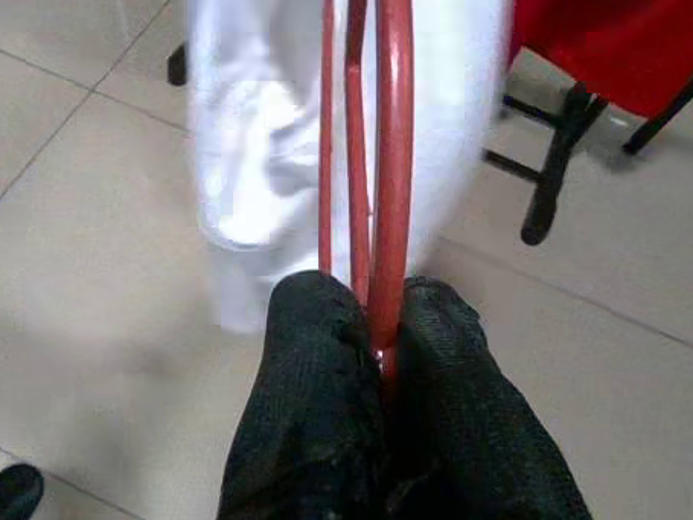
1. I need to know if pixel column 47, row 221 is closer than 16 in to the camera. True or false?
false
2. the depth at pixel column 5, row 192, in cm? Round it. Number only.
89
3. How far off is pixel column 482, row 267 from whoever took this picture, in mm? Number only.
930
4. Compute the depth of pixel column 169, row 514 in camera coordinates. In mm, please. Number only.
723
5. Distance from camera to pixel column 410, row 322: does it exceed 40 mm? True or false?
true
